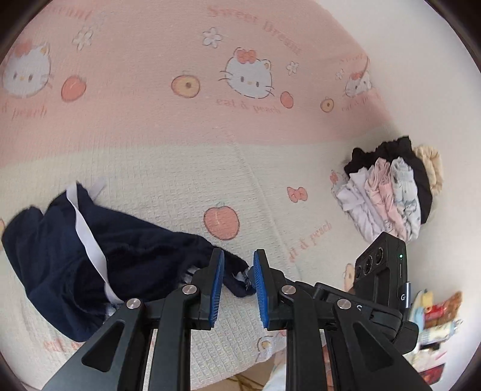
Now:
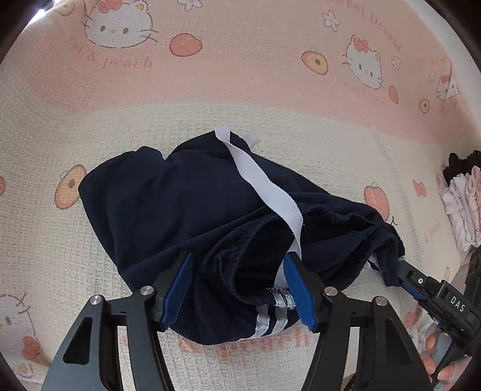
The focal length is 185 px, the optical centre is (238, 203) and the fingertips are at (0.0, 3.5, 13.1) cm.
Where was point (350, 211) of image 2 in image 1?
[159, 242]
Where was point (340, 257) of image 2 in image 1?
[151, 280]
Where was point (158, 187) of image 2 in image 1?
[37, 238]
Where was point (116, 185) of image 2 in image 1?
[19, 237]
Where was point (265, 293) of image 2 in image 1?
[102, 306]
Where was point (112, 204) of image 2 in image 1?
[18, 251]
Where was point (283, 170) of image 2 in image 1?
[113, 213]
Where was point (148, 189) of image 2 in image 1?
[33, 240]
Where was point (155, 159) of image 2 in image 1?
[36, 216]
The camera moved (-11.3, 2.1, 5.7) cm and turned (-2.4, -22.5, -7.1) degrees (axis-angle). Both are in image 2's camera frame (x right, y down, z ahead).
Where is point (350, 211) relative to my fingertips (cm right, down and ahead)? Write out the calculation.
In image 1: (159, 242)
Lens distortion: too large to triangulate
Depth by eye ≈ 14.1 cm
Right of the camera ≈ 9.8 cm
Down from the camera ≈ 0.7 cm
From the fingertips = (right, down, depth) − fingertips = (9.8, 0.7, 14.1) − (0.0, 3.5, 13.1) = (9.8, -2.8, 1.0) cm
Is that point where the fingertips would close? no
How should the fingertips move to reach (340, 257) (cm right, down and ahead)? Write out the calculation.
In image 1: (151, 280)
Lens distortion: too large to triangulate
Depth by eye ≈ 12.4 cm
Right of the camera ≈ 7.9 cm
Down from the camera ≈ 4.2 cm
From the fingertips = (right, down, depth) − fingertips = (7.9, 4.2, 12.4) − (0.0, 3.5, 13.1) = (7.9, 0.7, -0.7) cm
Is that point where the fingertips would close? no
